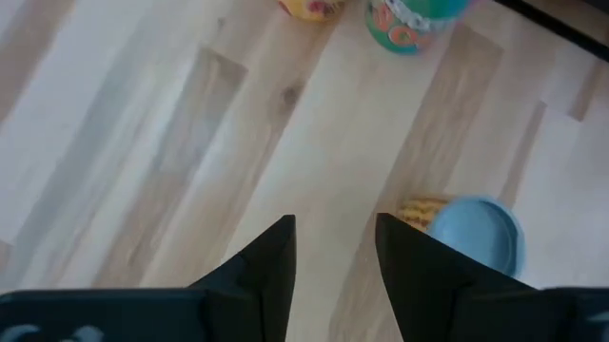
1. Hey, is the blue lid within 0.31 m of your fingertips right now?
(A) Yes
(B) No
(A) Yes
